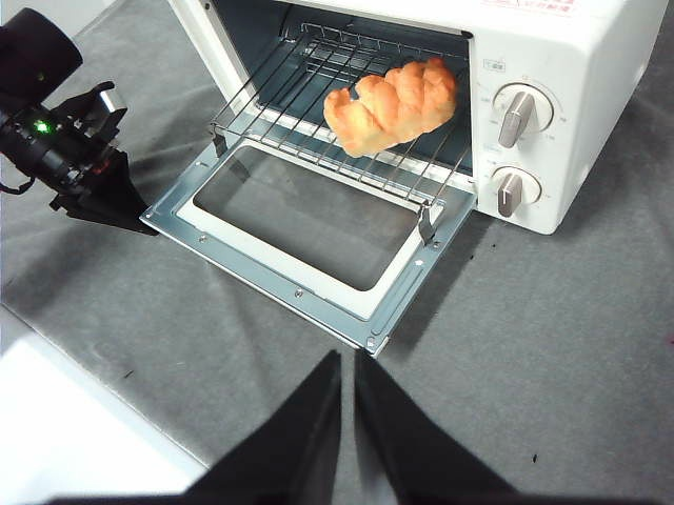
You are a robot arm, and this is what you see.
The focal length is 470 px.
In camera coordinates, pixel [367, 250] has a depth of 0.448 m.
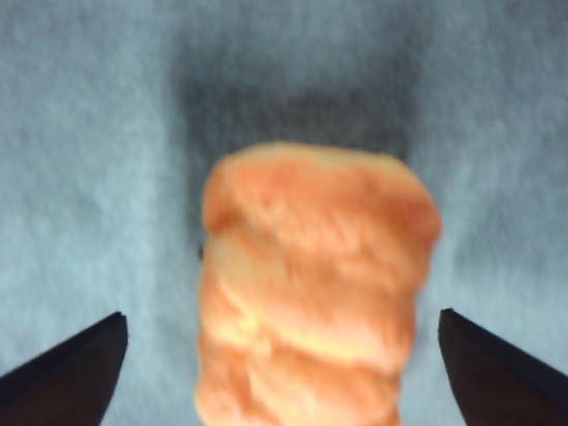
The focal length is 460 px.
In camera coordinates, pixel [216, 229] has a depth of 0.111 m.
